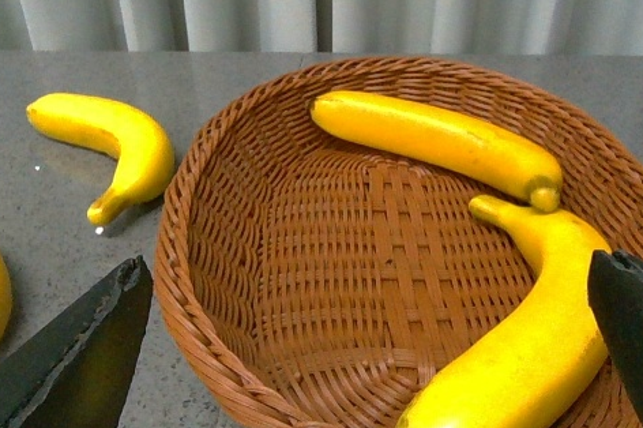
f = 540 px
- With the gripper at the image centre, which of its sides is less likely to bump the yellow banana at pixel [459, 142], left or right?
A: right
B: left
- B: left
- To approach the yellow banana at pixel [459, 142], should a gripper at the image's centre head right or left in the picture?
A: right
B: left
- A: right
